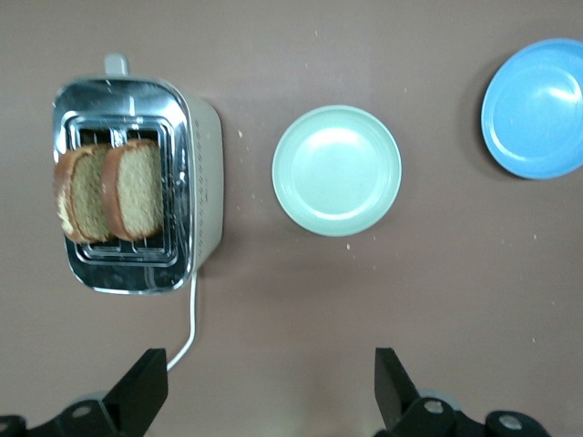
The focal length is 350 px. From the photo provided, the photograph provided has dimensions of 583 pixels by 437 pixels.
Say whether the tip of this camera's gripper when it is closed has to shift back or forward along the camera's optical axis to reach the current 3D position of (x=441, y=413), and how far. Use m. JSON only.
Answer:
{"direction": "back", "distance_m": 0.064}

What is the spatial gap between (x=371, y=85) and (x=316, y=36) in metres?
0.109

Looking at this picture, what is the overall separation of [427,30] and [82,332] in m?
0.764

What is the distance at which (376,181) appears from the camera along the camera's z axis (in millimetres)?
560

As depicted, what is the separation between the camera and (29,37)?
530 millimetres

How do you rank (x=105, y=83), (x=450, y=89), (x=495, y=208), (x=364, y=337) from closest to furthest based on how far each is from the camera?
(x=105, y=83) → (x=450, y=89) → (x=495, y=208) → (x=364, y=337)

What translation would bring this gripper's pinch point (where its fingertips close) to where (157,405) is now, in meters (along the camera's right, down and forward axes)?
(-0.045, 0.011, -0.024)

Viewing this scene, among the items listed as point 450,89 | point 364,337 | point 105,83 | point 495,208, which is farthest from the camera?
point 364,337

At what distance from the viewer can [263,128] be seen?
0.554 m

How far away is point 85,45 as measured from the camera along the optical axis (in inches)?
20.91

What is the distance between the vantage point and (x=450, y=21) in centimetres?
51.9

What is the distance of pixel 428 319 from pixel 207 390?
1.390 feet

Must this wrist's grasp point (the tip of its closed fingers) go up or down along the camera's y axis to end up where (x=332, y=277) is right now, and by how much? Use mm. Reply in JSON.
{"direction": "down", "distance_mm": 32}

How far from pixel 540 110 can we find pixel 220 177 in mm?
498

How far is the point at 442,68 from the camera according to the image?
0.532m

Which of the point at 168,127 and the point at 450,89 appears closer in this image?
the point at 168,127

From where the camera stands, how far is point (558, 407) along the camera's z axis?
652mm

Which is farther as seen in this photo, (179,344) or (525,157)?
(179,344)

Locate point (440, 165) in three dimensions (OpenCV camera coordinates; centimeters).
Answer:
(23.3, -9.1, 56.2)

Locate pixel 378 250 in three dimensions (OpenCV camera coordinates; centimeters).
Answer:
(14.1, 4.8, 59.3)

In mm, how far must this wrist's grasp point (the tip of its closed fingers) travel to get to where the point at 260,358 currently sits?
509

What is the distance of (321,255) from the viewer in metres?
0.596

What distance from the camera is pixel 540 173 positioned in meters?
0.548

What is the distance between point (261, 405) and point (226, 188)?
1.344 feet

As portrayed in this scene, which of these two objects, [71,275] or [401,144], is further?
[71,275]

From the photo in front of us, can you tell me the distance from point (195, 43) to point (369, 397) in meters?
0.673

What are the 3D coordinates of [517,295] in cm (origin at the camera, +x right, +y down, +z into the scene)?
(38.7, 12.7, 60.7)
